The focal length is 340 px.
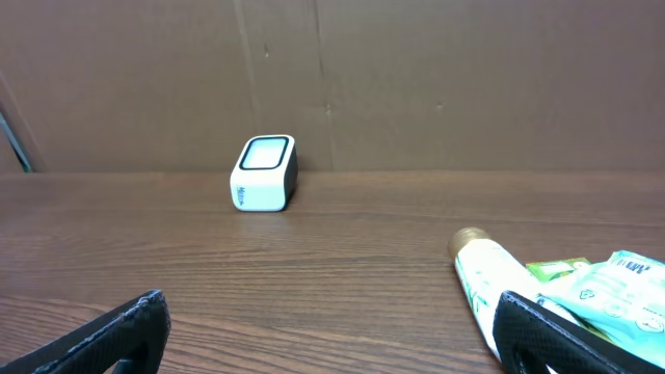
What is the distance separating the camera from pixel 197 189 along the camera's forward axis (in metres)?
0.650

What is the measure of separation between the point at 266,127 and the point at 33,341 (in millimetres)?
459

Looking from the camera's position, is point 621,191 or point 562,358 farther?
point 621,191

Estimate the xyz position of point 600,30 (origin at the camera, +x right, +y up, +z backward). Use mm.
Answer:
(379, 217, -467)

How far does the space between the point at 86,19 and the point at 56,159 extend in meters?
0.405

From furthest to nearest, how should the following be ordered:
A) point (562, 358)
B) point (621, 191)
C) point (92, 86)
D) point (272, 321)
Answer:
point (92, 86), point (621, 191), point (272, 321), point (562, 358)

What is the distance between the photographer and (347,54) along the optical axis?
56.6 cm

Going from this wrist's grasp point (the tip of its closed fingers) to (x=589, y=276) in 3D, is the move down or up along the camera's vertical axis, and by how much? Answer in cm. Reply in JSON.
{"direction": "down", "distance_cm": 3.6}

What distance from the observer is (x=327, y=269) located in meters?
0.397

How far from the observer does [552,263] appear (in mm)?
307

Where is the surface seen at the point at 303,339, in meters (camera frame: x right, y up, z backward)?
(-0.024, -0.142, -0.311)

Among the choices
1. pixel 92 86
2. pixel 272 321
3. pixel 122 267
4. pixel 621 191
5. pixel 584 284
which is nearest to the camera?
pixel 584 284

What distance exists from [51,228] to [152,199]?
0.161 metres

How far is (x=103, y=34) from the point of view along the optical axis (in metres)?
0.669

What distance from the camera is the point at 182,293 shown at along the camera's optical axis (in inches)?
15.14

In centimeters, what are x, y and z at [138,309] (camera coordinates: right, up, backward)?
(-4.6, -3.0, -8.1)

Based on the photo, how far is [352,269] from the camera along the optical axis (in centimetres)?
39.3

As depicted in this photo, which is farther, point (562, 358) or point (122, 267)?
point (122, 267)

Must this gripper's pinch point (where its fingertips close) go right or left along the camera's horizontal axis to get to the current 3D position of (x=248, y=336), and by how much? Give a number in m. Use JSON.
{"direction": "left", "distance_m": 0.077}

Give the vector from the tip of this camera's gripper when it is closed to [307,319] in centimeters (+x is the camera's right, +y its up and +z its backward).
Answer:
(-2.2, -9.8, -23.7)

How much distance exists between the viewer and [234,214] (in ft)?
1.777

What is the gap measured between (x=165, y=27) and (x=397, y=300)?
62.7cm

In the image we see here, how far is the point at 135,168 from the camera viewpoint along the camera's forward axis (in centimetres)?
80.7

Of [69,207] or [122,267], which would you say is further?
[69,207]

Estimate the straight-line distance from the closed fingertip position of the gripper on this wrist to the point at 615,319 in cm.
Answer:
24.0

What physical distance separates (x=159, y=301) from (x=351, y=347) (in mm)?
244

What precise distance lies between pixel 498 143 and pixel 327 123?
0.979ft
